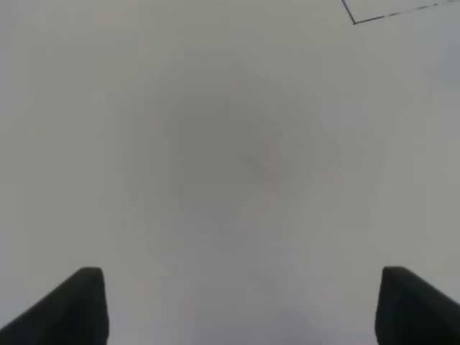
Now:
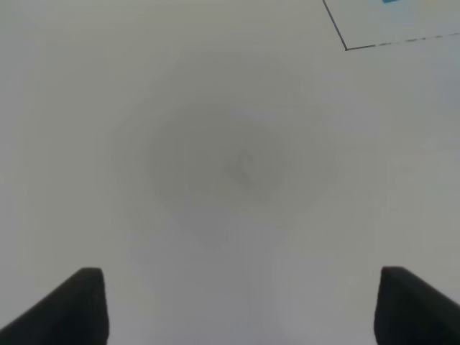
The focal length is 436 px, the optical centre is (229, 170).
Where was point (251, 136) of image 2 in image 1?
[262, 124]
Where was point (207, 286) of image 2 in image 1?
[228, 282]
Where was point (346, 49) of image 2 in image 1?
[354, 23]
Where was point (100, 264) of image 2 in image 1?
[123, 267]
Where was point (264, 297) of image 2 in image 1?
[285, 290]
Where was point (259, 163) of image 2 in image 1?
[271, 153]
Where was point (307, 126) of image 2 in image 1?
[317, 109]
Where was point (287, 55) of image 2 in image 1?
[293, 35]
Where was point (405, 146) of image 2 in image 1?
[419, 124]
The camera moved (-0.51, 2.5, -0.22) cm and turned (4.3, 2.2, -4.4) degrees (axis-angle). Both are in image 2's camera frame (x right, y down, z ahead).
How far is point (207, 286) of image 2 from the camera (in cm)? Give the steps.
Match in image 1: (228, 282)
Lens distortion: small
With the camera's turn undone = (228, 282) rotated by (-4.3, -2.2, 4.4) degrees = (201, 317)
Shift in y = 317 − 286 = 31 px
Pixels from centre = 317 − 170 = 147 px
Depth = (focal length × move down − pixels from centre × move ahead) / shift = (436 × 2.5 − 147 × (-0.22)) / 31 = (1090 − (-32.34)) / 31 = 1122.34 / 31 = 36.2 cm
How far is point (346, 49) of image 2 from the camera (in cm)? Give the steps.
Match in image 1: (354, 23)
Lens distortion: small
With the camera's turn undone = (354, 23) rotated by (-4.3, -2.2, 4.4) degrees = (343, 69)
Shift in y = 69 − 49 = 20 px
Pixels from centre = 69 − 170 = -101 px
Depth = (focal length × move down − pixels from centre × move ahead) / shift = (436 × 2.5 − (-101) × (-0.22)) / 20 = (1090 − 22.22) / 20 = 1067.78 / 20 = 53.4 cm
